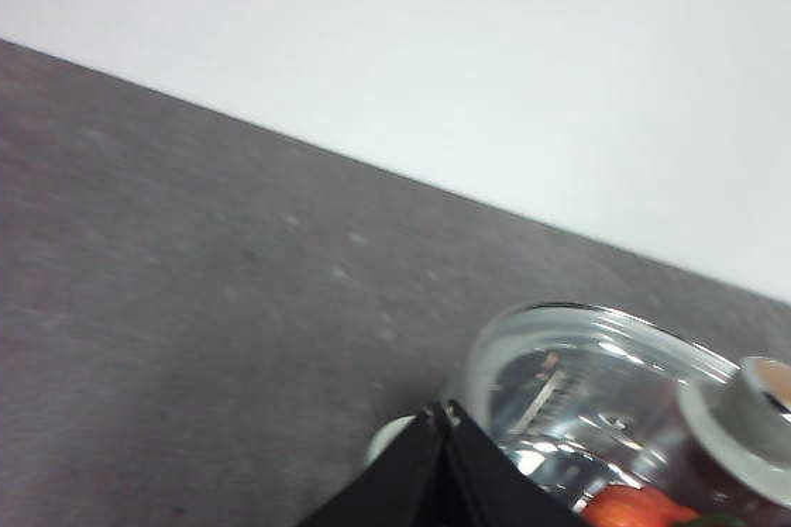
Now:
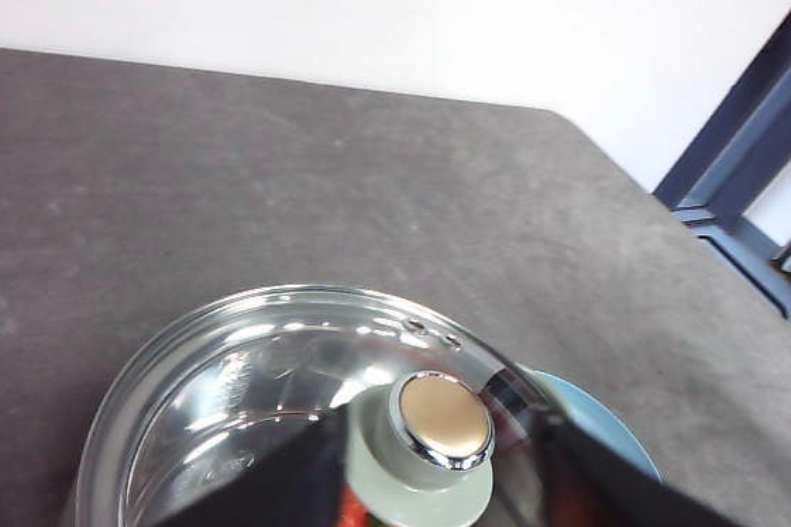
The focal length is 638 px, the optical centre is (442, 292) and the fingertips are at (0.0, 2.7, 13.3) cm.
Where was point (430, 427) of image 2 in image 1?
[787, 394]
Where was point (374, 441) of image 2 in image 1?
[720, 415]
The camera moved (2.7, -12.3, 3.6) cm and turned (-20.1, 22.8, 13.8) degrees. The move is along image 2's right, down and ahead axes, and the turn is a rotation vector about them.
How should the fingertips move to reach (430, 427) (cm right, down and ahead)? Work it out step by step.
In image 1: (787, 394)
Lens distortion: small
Corrected for the turn = (787, 394) rotated by (20.1, -22.8, -13.8) degrees = (495, 120)
Parallax in y = 120 - 427 = -307 px
Pixels from centre = 120 - 292 = -172 px
Depth = (focal length × move down - pixels from centre × move ahead) / parallax = (638 × (-12.3) - (-172) × 3.6) / (-307) = (-7847.4 - (-619.2)) / (-307) = -7228.2 / (-307) = 23.5 cm
Right of the camera = (x - centre x) × depth / focal length = (430 - 442) × 23.5 / 638 = -0.4 cm
Down from the camera = (y - centre y) × depth / focal length = (427 - 292) × 23.5 / 638 = 5.0 cm
From the fingertips = (right, down, depth) - fingertips = (-0.4, 5.0, 23.5) - (0.0, 2.7, 13.3) = (-0.4, 2.3, 10.2) cm
Between the fingers? no
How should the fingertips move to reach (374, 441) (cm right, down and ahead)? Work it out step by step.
In image 1: (720, 415)
Lens distortion: small
Corrected for the turn = (720, 415) rotated by (20.1, -22.8, -13.8) degrees = (444, 152)
Parallax in y = 152 - 441 = -289 px
Pixels from centre = 152 - 292 = -140 px
Depth = (focal length × move down - pixels from centre × move ahead) / parallax = (638 × (-12.3) - (-140) × 3.6) / (-289) = (-7847.4 - (-504)) / (-289) = -7343.4 / (-289) = 25.4 cm
Right of the camera = (x - centre x) × depth / focal length = (374 - 442) × 25.4 / 638 = -2.7 cm
Down from the camera = (y - centre y) × depth / focal length = (441 - 292) × 25.4 / 638 = 5.9 cm
From the fingertips = (right, down, depth) - fingertips = (-2.7, 5.9, 25.4) - (0.0, 2.7, 13.3) = (-2.7, 3.2, 12.1) cm
Between the fingers? no
